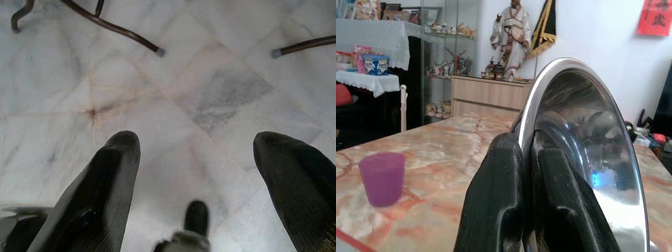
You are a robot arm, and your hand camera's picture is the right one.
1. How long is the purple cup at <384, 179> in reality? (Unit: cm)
9.7cm.
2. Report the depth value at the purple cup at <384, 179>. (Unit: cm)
Roughly 35.4cm from the viewpoint.
